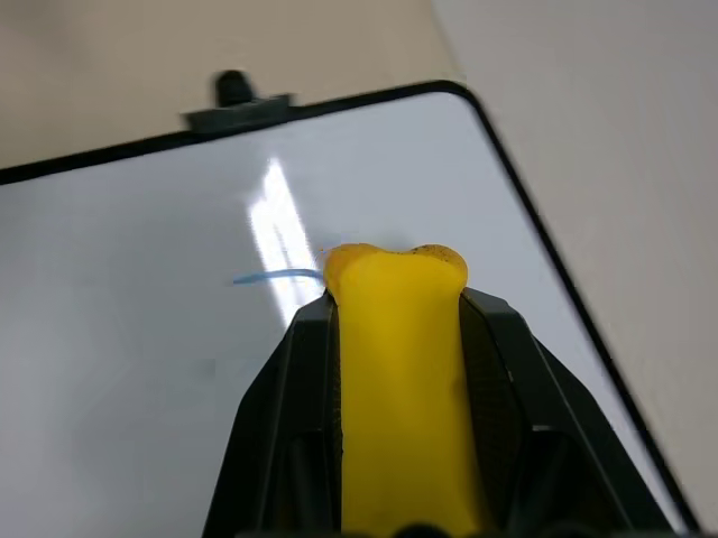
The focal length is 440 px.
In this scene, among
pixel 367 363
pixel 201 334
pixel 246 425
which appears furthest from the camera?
pixel 201 334

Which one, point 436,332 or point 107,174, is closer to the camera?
point 436,332

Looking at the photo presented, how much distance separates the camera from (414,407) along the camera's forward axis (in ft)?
0.28

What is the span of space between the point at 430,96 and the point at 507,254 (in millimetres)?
58

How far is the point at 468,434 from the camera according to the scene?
0.271 ft

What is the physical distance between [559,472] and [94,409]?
0.328ft

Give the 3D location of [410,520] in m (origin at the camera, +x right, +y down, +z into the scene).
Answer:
(0.010, 0.043, 0.074)

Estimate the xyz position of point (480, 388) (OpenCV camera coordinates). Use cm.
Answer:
(2.3, 2.2, 7.9)

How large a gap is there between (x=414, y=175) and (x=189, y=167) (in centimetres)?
6.6

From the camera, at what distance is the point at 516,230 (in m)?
0.13

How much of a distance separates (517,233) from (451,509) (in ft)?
0.27

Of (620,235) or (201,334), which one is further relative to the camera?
(620,235)

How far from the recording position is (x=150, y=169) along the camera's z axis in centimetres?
12.4

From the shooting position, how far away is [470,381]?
86 mm

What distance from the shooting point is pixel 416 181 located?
13.4 centimetres

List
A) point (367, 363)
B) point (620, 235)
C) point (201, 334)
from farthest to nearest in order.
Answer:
point (620, 235) → point (201, 334) → point (367, 363)

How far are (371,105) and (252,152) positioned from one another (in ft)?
0.13

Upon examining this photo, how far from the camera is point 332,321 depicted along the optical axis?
0.09m

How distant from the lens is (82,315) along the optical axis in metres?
0.11

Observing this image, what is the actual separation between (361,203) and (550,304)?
2.41 inches

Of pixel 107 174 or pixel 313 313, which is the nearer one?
pixel 313 313

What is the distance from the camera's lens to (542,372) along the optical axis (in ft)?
0.23

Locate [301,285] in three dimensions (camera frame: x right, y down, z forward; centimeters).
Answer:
(-1.4, 0.5, 12.1)
